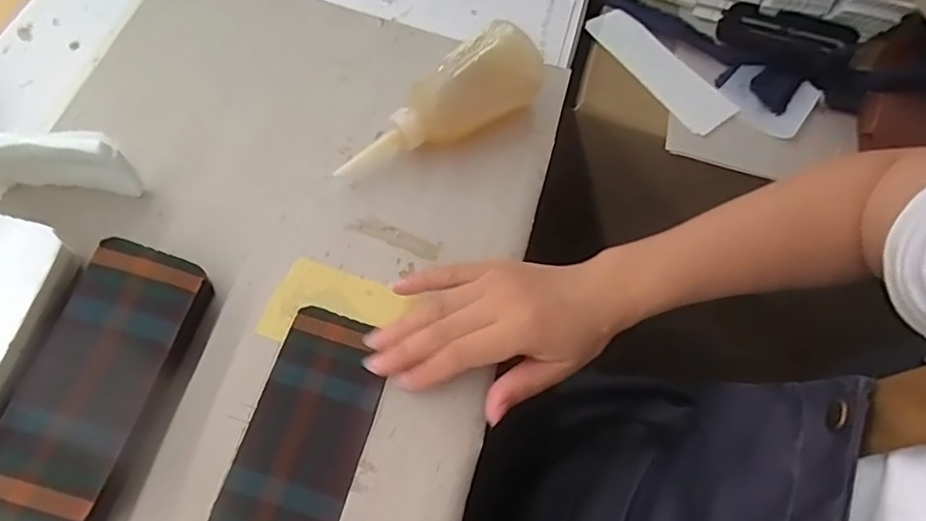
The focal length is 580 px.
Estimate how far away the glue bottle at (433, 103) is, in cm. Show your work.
Edge pixels: (335, 176), (533, 40)
Actual span ≈ 18.0 cm
Span in pixels = √((533 − 335)² + (176 − 40)²) = 240 px
Depth = focal length × actual span ÷ span in pixels = 580 × 18.0 ÷ 240 = 43.5 cm
